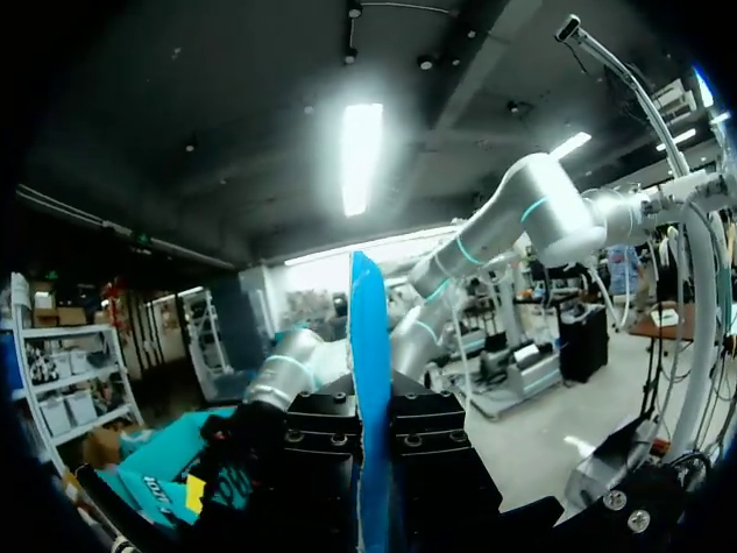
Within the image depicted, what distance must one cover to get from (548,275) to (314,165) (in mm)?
2914

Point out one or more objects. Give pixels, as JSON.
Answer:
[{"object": "insole", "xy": [368, 383]}]

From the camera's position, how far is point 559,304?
1595 millimetres

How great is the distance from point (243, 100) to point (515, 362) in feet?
10.562

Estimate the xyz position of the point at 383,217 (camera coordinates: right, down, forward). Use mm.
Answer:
(290, -1149, 4668)

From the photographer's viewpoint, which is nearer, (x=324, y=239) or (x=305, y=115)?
(x=305, y=115)

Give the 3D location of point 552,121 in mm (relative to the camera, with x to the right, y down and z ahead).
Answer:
(2496, -2168, 2150)

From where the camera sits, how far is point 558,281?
1.721 metres

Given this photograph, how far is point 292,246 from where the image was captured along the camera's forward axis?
471.6 centimetres

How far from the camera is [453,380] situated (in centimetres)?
235.5

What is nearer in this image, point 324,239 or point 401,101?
point 401,101

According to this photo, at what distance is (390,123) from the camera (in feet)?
7.725

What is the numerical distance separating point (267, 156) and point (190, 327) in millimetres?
3134

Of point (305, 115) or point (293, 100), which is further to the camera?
point (305, 115)

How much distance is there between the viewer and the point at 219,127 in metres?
1.783

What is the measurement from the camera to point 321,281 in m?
4.957

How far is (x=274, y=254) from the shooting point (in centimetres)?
469.4

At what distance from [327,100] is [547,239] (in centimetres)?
237.3
